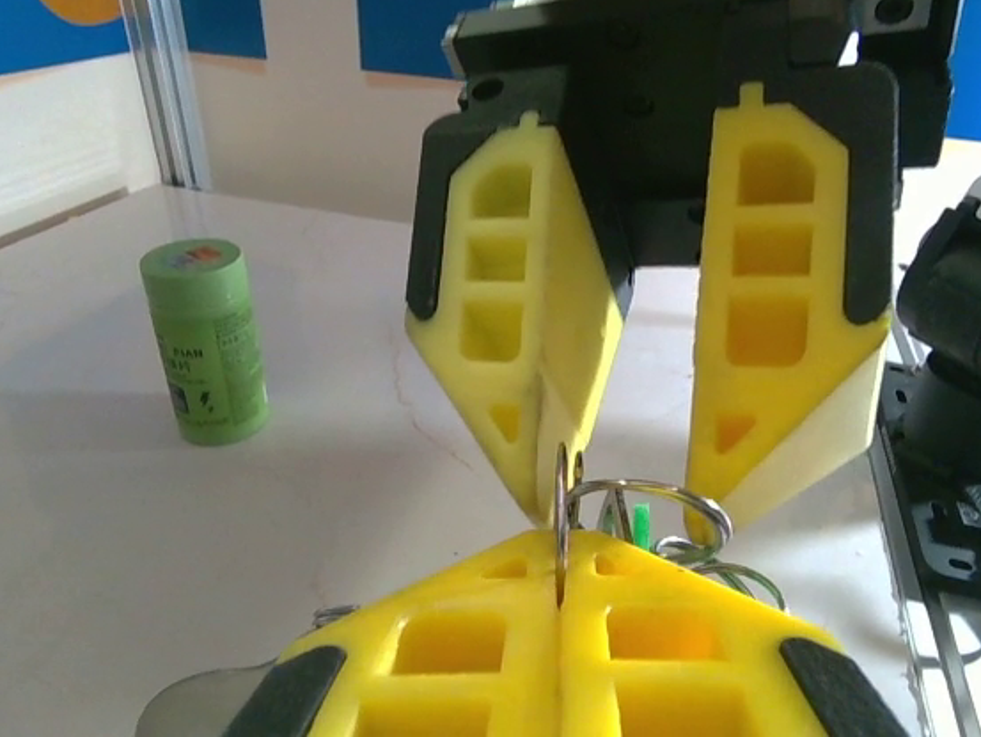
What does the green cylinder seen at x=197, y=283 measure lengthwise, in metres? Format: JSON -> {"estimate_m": 0.114}
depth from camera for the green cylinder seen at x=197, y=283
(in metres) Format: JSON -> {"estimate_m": 0.347}
